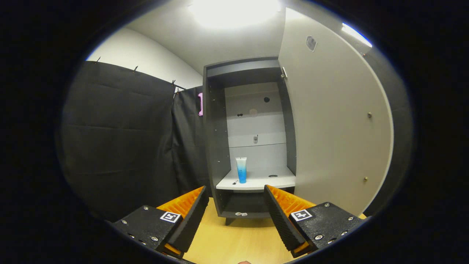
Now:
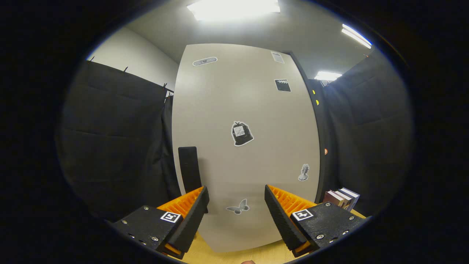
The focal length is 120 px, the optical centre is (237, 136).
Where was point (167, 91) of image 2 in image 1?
[176, 87]
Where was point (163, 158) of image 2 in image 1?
[173, 148]
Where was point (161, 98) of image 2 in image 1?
[171, 94]
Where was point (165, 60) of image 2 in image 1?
[172, 58]
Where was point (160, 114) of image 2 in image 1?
[170, 108]
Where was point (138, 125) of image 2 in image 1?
[150, 119]
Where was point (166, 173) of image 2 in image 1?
[176, 162]
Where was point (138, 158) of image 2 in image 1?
[151, 149]
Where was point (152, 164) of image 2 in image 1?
[163, 154]
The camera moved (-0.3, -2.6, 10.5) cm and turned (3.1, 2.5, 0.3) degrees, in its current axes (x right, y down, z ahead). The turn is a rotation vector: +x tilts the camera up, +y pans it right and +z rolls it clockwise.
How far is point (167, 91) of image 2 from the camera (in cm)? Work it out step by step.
In image 1: (176, 87)
Lens distortion: too large to triangulate
Depth by eye ≈ 122.1 cm
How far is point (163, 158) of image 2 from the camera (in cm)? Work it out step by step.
In image 1: (173, 148)
Lens distortion: too large to triangulate
Depth by eye ≈ 91.1 cm
